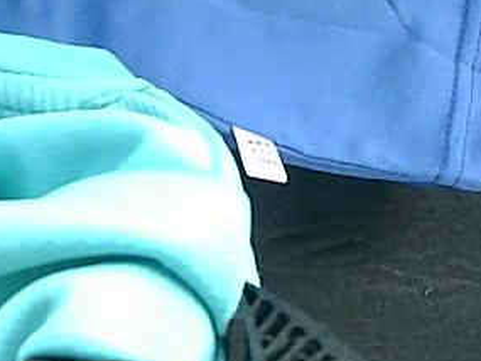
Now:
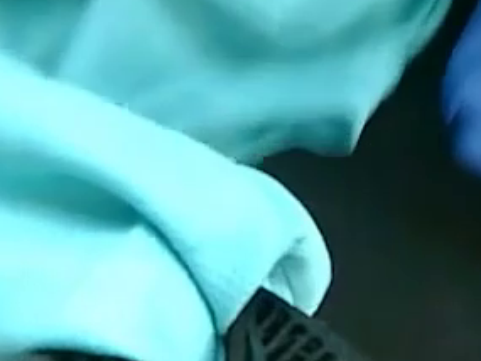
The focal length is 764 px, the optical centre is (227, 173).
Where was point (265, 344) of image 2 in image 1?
on the gripper
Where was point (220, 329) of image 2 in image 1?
moved
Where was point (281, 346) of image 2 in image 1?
on the gripper
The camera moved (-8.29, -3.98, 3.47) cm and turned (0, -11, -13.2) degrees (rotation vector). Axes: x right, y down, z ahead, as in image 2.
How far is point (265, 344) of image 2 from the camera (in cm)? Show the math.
In image 1: it moves with the camera, so can't triangulate
Depth by eye ≈ 11.3 cm
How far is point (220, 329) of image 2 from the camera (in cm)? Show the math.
In image 1: it moved, so can't triangulate
Depth by eye ≈ 12.5 cm
